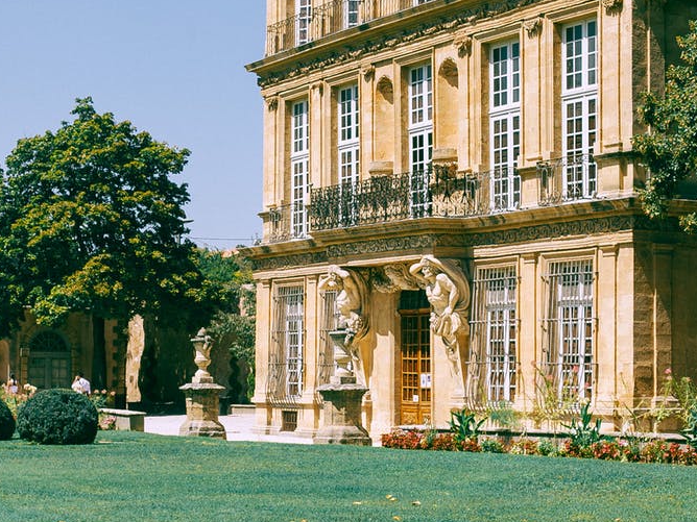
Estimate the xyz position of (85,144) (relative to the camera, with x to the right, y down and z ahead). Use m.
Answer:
(-8.78, -3.90, 50.12)

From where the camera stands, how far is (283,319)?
3573 centimetres

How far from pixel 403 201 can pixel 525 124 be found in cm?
360

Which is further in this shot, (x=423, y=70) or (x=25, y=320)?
(x=25, y=320)

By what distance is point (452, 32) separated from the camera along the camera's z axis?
30.6 m

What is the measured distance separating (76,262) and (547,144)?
2491 cm

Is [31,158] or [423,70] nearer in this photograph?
[423,70]

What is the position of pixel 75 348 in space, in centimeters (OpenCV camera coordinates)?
(-991, 319, 5466)

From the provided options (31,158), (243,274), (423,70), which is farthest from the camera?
(243,274)

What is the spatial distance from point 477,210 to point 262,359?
8.65 meters

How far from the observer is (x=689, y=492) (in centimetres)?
1647

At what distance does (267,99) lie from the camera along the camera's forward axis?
120ft

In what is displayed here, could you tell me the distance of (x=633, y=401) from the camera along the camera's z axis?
25.9 meters

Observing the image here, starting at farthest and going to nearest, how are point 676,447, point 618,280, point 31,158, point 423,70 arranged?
point 31,158, point 423,70, point 618,280, point 676,447

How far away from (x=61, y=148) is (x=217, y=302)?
7.40 m

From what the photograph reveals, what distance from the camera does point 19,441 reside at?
27.8 metres

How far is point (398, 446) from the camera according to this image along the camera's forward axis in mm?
26158

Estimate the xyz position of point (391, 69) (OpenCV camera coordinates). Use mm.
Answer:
(922, -4101, 32460)

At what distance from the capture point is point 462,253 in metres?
29.8

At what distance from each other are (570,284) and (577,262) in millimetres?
465

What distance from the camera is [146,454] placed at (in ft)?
77.0

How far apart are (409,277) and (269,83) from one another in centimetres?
783

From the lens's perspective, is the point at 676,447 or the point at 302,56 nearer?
the point at 676,447
